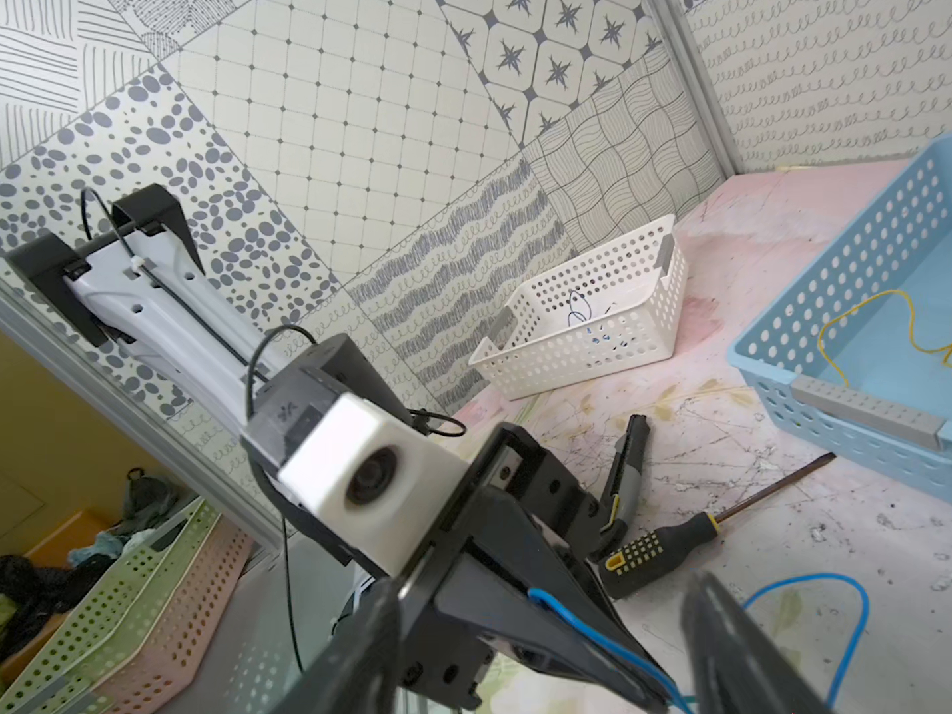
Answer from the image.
### Fingertip proximity: the screwdriver at (x=659, y=550) or the white basket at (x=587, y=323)?
the screwdriver

